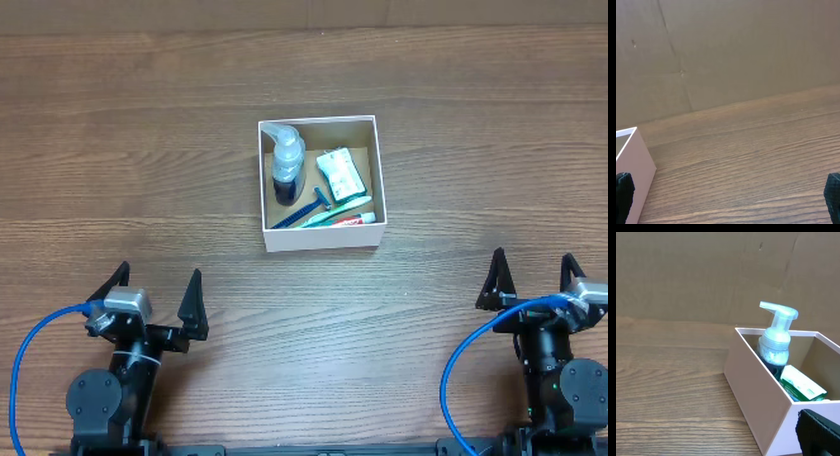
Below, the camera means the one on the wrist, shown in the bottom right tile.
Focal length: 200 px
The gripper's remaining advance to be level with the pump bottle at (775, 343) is 19.8 cm.
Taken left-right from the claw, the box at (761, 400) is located 8.3 cm right.
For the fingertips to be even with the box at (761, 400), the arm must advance 14.0 cm.
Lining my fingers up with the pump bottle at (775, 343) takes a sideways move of 11.2 cm right.
